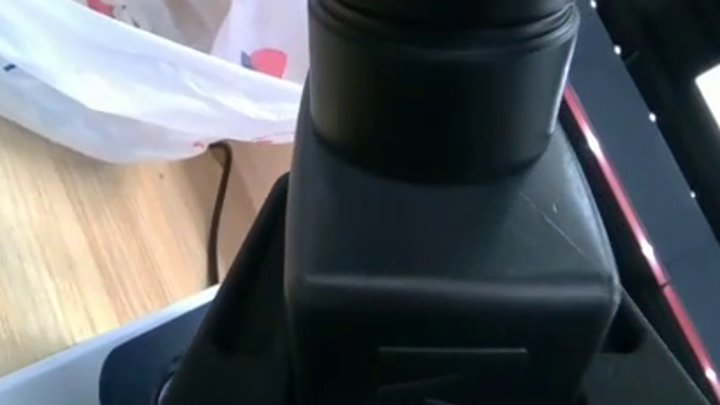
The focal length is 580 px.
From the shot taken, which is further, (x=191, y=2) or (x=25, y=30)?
(x=191, y=2)

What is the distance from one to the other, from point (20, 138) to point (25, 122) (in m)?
0.016

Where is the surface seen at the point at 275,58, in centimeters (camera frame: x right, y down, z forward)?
(-5.0, -8.5, 34.1)

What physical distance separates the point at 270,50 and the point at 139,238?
13.6 cm

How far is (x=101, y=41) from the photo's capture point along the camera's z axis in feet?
0.631

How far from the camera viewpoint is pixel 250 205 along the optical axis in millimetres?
487

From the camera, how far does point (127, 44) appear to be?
195 millimetres

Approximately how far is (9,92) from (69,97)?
0.018 m

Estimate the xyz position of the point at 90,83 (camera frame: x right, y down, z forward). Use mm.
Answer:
(-94, -41, 201)

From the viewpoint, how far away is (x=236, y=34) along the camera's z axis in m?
0.348

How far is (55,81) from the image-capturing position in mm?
194

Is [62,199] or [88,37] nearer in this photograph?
[88,37]

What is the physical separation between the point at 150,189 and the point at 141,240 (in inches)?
1.71

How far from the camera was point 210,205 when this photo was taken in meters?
0.390

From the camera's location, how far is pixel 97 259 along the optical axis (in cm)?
23.5

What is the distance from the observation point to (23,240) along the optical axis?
0.198 metres

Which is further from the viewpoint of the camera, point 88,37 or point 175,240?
point 175,240
